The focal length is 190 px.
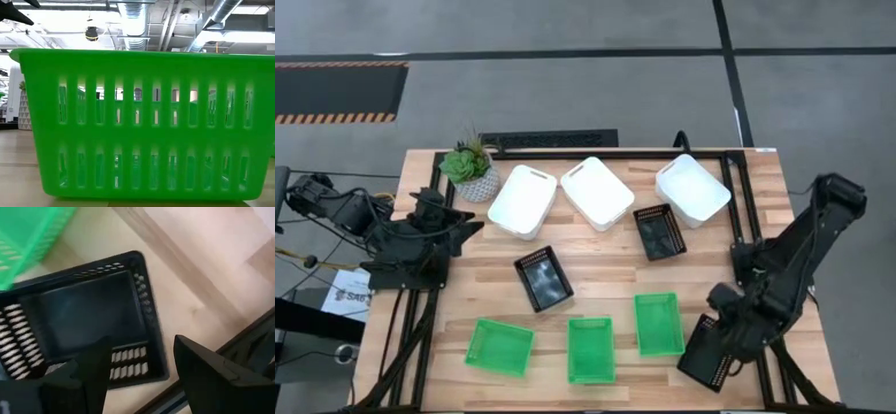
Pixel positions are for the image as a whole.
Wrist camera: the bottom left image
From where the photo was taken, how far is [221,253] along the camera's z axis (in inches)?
8.28

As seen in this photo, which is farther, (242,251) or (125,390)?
(125,390)

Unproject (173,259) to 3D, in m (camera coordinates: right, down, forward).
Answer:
(0.040, -0.057, 0.211)

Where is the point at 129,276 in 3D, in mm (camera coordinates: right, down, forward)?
(-10, -40, 215)

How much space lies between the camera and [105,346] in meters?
0.09

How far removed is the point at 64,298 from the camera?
222 millimetres

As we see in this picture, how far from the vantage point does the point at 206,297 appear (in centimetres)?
23.0

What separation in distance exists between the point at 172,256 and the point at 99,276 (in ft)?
0.28

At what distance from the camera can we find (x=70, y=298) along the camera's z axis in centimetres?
22.2

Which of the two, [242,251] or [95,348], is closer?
[95,348]

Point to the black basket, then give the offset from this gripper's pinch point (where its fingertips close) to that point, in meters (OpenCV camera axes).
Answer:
(70, 322), offset (-0.090, -0.004, 0.123)

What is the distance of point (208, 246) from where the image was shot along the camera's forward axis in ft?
0.68

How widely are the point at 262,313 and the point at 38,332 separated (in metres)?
0.29

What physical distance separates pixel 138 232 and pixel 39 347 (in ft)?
0.63

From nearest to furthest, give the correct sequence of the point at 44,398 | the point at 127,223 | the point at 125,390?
the point at 44,398, the point at 127,223, the point at 125,390

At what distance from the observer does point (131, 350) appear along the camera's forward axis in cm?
23.6

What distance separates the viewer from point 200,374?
76 mm

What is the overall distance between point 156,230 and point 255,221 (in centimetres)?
10.3
